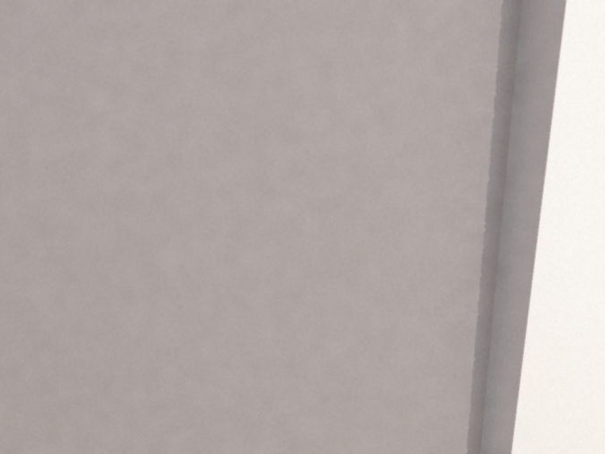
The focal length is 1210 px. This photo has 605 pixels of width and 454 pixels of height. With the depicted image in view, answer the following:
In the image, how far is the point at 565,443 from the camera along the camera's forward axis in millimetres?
304

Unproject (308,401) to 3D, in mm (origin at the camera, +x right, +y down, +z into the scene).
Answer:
(2, 46, 324)

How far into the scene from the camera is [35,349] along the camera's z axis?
14.71 inches

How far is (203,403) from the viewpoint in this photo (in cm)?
34.9

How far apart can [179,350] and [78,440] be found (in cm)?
8.2

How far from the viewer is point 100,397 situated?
37.5cm

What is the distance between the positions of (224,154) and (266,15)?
1.69 inches

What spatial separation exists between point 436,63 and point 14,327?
190mm

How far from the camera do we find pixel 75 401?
383 millimetres

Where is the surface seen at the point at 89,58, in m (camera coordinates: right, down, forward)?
(-0.048, -0.038, 0.276)

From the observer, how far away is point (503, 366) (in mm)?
285

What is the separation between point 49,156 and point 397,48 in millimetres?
111

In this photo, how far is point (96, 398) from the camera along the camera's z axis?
37.6 centimetres

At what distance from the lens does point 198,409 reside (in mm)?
352

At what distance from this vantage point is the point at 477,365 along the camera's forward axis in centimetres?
28.8

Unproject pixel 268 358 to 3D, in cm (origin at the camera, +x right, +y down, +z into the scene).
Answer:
(-0.9, 3.4, 31.9)

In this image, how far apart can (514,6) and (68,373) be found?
0.205m

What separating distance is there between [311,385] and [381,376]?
2.4 centimetres
